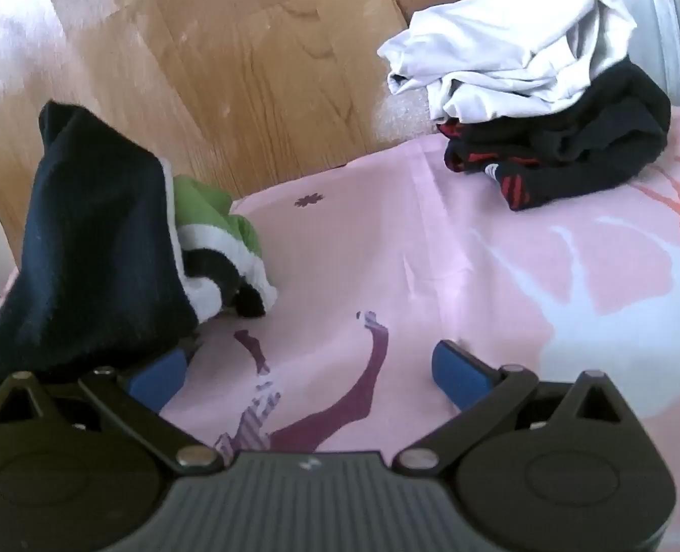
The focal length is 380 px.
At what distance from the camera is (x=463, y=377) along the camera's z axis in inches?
4.41

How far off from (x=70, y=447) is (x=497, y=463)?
7.4 centimetres

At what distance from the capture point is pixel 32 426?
0.169ft

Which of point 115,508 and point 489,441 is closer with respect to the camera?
point 115,508

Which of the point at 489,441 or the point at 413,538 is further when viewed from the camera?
the point at 489,441

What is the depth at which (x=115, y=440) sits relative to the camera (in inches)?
2.19

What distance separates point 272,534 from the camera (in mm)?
41

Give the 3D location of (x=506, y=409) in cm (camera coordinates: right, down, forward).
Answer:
(3.7, 2.9, 7.4)

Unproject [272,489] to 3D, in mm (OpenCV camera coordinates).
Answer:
(-10, 32, 50)

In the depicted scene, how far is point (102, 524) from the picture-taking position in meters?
0.036

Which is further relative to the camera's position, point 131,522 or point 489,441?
point 489,441

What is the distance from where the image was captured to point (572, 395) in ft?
0.237

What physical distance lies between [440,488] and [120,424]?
0.200 ft

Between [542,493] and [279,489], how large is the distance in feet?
0.134

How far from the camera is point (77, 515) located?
0.120 ft

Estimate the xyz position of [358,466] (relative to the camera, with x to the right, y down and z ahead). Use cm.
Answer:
(0.3, 3.1, 5.6)

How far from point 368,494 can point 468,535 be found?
0.016 metres

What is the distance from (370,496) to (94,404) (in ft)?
0.212

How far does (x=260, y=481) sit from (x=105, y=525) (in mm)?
25

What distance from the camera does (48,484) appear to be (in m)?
0.040

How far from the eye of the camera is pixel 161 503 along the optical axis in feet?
0.146
